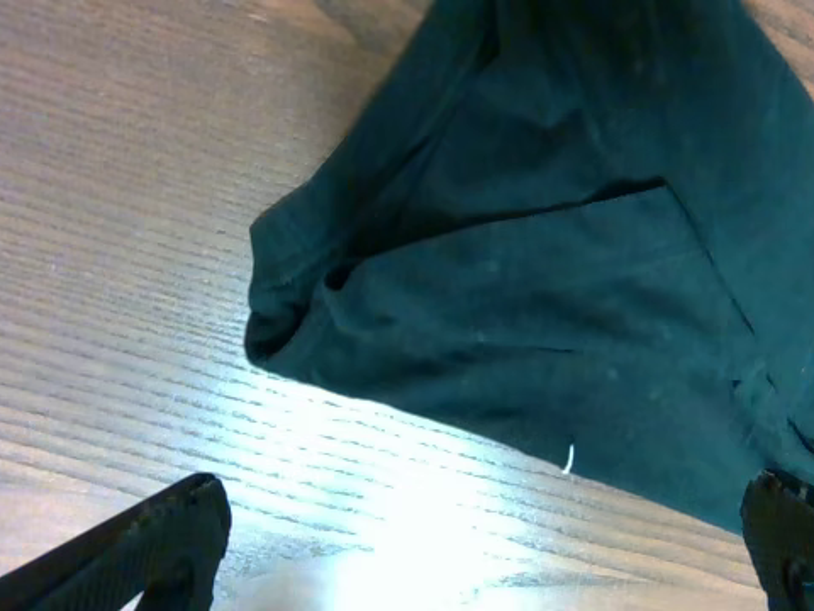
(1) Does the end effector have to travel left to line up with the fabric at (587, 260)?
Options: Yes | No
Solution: No
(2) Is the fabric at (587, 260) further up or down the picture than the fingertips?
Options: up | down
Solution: up
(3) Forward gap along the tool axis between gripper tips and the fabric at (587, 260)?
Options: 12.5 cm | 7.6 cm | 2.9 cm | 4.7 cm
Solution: 12.5 cm
